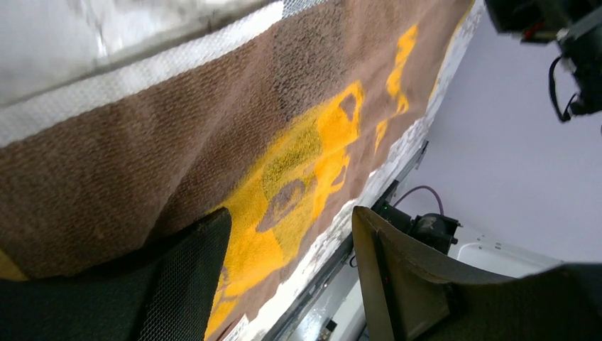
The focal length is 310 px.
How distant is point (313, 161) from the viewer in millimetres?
210

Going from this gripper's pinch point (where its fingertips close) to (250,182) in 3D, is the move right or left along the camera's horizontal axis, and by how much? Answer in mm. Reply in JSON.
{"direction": "left", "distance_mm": 19}

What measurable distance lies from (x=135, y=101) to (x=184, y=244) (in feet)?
0.145

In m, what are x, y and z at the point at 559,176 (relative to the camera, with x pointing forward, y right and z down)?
(0.663, 0.558, 0.005)

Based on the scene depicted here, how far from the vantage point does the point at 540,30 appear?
1.070 ft

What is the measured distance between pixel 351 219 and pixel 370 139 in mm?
172

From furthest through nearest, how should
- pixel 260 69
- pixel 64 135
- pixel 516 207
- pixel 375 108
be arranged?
1. pixel 516 207
2. pixel 375 108
3. pixel 260 69
4. pixel 64 135

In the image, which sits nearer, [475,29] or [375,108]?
[375,108]

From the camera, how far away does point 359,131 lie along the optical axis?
262 millimetres

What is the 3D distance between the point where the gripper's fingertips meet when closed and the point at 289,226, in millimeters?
89

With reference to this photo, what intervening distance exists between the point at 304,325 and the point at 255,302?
32.9 cm

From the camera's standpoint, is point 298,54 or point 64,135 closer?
point 64,135

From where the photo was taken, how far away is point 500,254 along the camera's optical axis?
484mm

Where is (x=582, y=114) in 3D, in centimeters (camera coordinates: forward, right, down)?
(35.4, 32.4, -7.0)

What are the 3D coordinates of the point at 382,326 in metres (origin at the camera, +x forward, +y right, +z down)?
(0.096, 0.025, 0.048)

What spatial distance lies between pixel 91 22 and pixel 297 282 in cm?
33.2

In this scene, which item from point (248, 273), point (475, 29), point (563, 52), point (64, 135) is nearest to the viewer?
point (64, 135)

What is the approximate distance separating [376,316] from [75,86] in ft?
0.356

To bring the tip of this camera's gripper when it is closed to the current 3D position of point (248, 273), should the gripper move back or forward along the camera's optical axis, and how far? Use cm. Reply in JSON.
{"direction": "forward", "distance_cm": 6.4}

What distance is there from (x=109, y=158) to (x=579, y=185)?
0.856 m

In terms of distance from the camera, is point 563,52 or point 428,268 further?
point 563,52

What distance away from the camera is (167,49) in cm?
8.4

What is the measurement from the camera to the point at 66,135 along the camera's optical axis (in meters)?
0.073

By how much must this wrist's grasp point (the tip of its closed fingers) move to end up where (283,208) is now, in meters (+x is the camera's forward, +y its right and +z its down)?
(0.057, -0.006, 0.004)

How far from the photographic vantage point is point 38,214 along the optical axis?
76mm

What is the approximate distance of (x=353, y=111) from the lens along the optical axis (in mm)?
226

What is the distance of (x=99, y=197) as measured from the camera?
8.7 centimetres
